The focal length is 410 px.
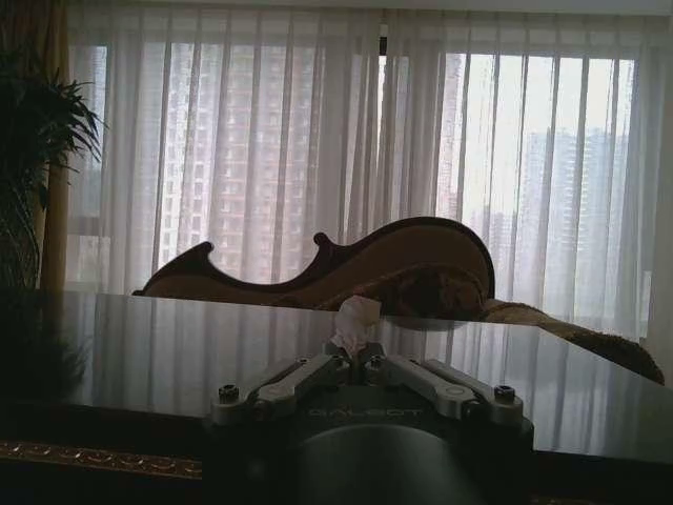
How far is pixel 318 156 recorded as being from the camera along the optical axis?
2518 millimetres

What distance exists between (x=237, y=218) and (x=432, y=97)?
55.47 inches

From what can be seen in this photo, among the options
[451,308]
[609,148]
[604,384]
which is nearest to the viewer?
[604,384]

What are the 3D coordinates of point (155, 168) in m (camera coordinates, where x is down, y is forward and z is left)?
(-0.541, 2.568, 1.111)

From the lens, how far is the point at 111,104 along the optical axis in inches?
101.98

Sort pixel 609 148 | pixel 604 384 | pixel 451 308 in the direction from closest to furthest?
pixel 604 384, pixel 451 308, pixel 609 148

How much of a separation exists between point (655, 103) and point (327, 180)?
1.991 m

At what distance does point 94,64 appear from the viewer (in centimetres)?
260.0

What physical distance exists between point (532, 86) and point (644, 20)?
0.738 meters

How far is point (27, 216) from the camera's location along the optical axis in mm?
1928

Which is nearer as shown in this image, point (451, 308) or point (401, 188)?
point (451, 308)

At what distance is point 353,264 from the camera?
189.1 centimetres

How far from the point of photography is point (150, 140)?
2571mm

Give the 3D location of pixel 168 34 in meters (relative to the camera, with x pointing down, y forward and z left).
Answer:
(-1.389, 2.560, 1.026)

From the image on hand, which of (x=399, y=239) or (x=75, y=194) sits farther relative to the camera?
(x=75, y=194)

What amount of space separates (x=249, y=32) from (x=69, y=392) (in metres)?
2.714

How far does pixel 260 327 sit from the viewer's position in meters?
0.519

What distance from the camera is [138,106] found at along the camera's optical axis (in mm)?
2576

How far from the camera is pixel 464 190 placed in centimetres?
249.2

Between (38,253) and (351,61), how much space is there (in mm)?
2033

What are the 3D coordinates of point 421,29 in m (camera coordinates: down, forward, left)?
(-1.379, 2.501, -0.544)

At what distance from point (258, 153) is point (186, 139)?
0.460m

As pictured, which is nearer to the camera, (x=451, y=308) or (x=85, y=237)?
(x=451, y=308)
